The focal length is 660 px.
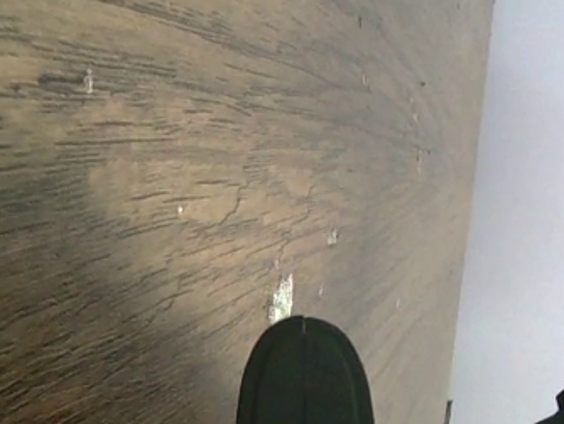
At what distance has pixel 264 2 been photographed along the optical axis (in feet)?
0.425

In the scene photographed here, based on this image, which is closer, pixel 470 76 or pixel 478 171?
pixel 470 76

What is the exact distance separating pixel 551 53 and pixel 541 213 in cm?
17.5

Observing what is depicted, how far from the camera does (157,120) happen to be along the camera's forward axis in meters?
0.096

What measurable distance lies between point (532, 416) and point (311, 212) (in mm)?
714

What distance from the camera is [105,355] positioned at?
87 mm

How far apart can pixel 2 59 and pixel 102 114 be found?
17 millimetres

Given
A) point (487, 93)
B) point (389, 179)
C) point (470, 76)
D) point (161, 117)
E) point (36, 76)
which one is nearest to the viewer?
point (36, 76)

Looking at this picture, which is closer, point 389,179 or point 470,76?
point 389,179

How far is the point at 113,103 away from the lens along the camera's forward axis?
0.086 metres

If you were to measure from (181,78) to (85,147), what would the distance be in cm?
2.6

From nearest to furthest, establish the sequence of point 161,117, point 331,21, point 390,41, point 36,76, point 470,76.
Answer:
point 36,76, point 161,117, point 331,21, point 390,41, point 470,76

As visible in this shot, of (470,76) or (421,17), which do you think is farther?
(470,76)

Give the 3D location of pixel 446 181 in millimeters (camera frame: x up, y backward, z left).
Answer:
(21, -464, -115)

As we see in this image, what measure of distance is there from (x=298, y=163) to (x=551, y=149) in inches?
25.95

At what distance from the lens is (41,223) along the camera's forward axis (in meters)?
0.074

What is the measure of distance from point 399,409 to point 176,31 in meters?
0.318

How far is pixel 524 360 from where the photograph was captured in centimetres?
77.0

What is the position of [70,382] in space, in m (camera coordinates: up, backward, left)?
(-0.021, -0.080, 0.026)

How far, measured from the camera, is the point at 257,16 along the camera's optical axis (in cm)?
12.7

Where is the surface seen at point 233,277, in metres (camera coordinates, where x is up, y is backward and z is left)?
(-0.013, -0.126, 0.009)

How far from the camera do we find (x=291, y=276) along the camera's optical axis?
16.0 cm

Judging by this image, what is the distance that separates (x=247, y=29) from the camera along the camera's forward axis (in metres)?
0.124
